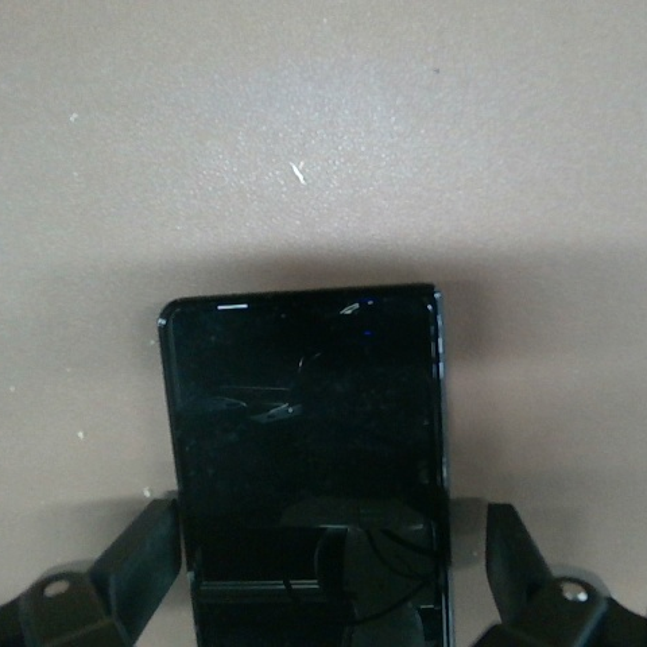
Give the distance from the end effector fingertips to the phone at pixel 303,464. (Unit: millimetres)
Straight-line range from the fingertips to the phone at pixel 303,464: 40 mm.

